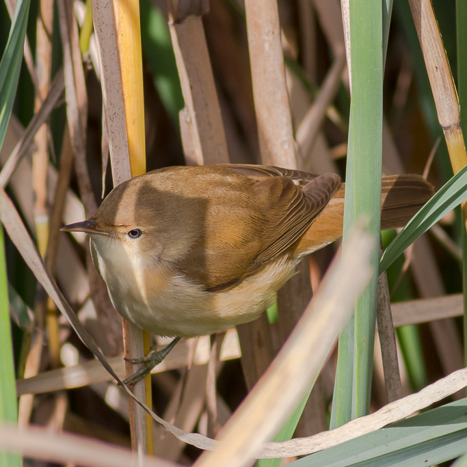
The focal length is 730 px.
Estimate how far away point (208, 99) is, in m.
0.23
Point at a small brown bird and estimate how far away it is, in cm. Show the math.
Position in the image: (219, 240)
Edge pixels: (98, 271), (429, 184)
Apparent size = √((429 - 98)² + (271 - 184)²) = 342 px
Real size ≈ 10.6 cm
Depth = focal length × real size / apparent size = 730 × 10.6 / 342 = 22.6 cm
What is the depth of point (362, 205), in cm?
15.8
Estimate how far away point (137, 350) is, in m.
0.21
